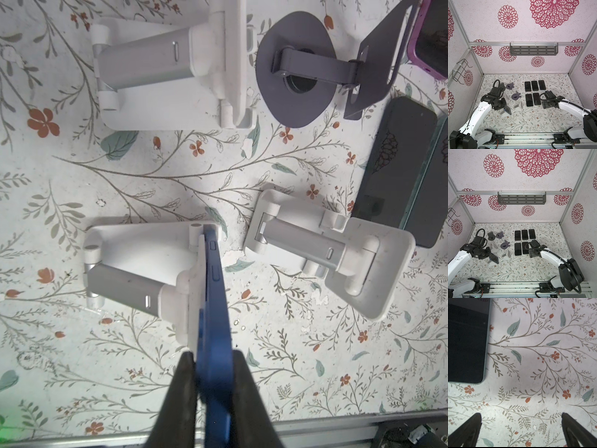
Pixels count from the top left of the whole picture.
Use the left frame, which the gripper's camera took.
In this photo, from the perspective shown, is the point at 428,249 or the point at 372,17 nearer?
the point at 372,17

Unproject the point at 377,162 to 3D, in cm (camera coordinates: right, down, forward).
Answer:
(16.3, -6.2, 27.4)

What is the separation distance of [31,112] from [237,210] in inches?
6.61

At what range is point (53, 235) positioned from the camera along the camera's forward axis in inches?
7.17

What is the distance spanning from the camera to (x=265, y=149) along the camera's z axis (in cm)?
23.0

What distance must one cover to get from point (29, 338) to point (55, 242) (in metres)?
0.078

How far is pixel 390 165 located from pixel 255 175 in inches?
6.40

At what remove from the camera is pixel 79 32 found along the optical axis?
0.528ft

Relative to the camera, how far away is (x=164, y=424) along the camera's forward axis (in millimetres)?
60

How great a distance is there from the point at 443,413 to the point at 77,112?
2.366 ft

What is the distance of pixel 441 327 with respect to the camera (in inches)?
16.40

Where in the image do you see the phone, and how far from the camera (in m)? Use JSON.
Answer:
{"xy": [214, 310], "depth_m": 0.090}

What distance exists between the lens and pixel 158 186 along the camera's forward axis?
0.202 meters

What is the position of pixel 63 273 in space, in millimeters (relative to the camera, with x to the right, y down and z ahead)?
(-126, 36, 191)

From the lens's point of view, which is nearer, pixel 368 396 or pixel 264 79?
pixel 264 79

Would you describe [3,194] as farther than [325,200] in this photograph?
No

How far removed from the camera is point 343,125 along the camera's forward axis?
257mm

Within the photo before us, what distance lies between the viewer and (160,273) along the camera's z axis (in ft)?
0.681
